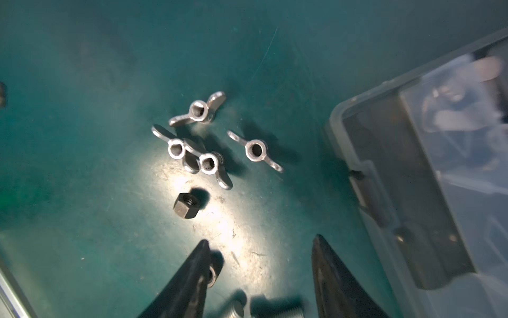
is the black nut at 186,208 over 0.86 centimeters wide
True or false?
true
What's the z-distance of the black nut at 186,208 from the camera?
0.152 meters
